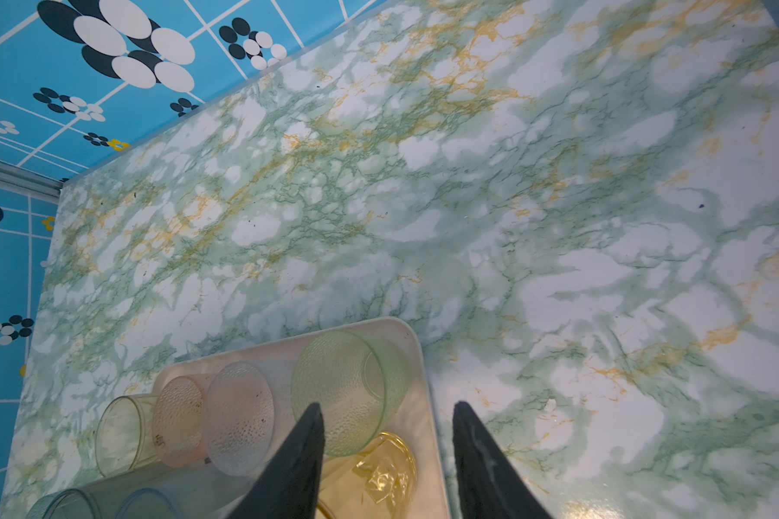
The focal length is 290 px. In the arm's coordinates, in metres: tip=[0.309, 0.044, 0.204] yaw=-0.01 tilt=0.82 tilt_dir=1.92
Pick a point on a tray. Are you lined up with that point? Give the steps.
Tray: at (413, 426)
Spot straight below the gripper: (457, 367)
Offset right in the picture ≈ -0.043 m
Offset up in the picture ≈ -0.048 m
Picture right, in the arm's axes = (cos(yaw), sin(yaw)) = (cos(-0.01), sin(-0.01)) = (1.000, -0.010)
Picture up, in the arm's axes = (-sin(yaw), cos(yaw)) = (0.010, 1.000)
Move = offset right × picture right + offset up × picture up = -0.043 × (1.000, -0.010) + (-0.048) × (0.010, 1.000) = (-0.043, -0.048) m
Goal = tip + move = (0.309, 0.044) + (-0.043, -0.048) = (0.266, -0.004) m
Distance to move = √((-0.043)² + (-0.048)²) = 0.064 m
Lined up (within 0.02 m)? 0.064 ≥ 0.02, so no
